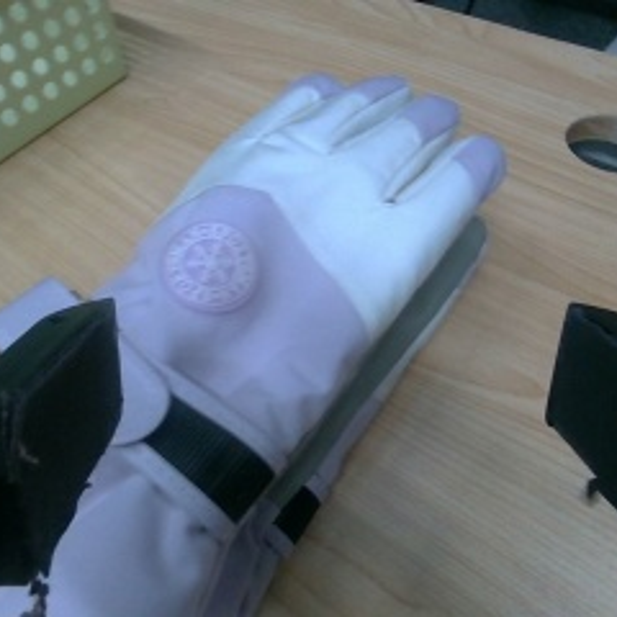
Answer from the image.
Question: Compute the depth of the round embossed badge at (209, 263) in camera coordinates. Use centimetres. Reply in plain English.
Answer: The round embossed badge at (209, 263) appears at a camera distance of 16.5 centimetres.

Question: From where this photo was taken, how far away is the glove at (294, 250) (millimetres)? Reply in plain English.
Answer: In this image, the depth of the glove at (294, 250) is roughly 174 millimetres.

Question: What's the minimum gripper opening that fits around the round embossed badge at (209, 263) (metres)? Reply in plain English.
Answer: Edge to edge, the round embossed badge at (209, 263) spans 0.027 metres.

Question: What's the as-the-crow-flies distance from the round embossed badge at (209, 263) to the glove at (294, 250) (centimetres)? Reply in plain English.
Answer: The direct distance between the round embossed badge at (209, 263) and the glove at (294, 250) works out to 2.7 centimetres.

